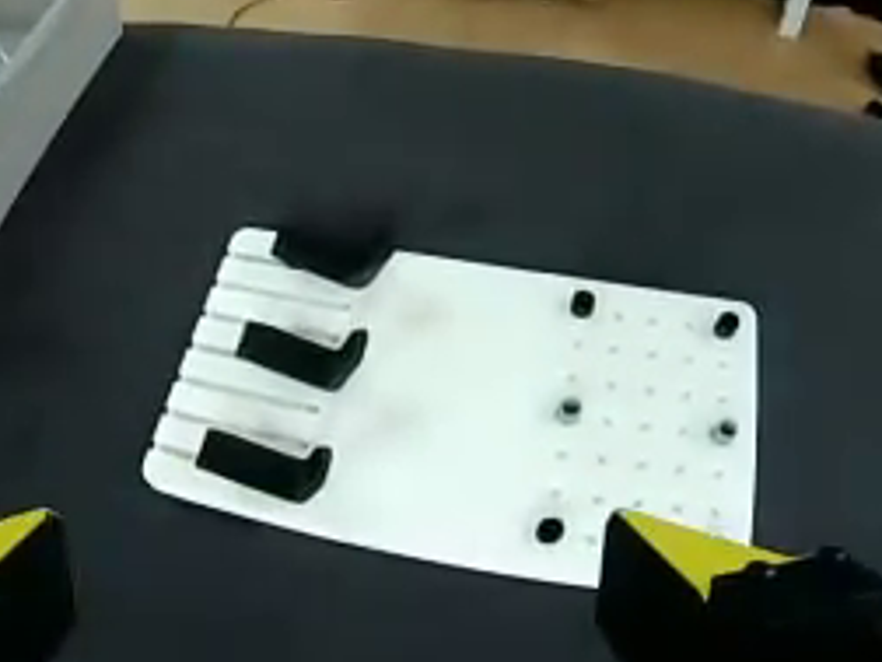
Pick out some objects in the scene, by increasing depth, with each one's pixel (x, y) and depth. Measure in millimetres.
- black plastic part: [222, 453]; 327 mm
- white pegboard: [495, 418]; 345 mm
- black plastic part: [281, 352]; 355 mm
- black plastic part: [348, 260]; 378 mm

